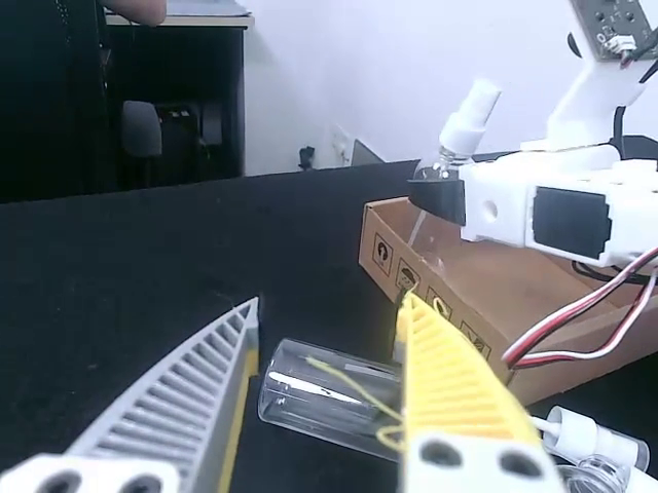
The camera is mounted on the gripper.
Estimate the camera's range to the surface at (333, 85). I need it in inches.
Its depth is about 62.3 in.

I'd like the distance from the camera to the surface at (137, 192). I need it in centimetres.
I'd say 46.9 cm.

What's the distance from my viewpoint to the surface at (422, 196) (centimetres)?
Close to 29.2 cm.

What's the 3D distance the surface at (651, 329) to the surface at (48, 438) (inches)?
My estimate is 14.0 in.

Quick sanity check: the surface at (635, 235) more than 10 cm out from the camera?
Yes

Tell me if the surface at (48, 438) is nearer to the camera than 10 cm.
No

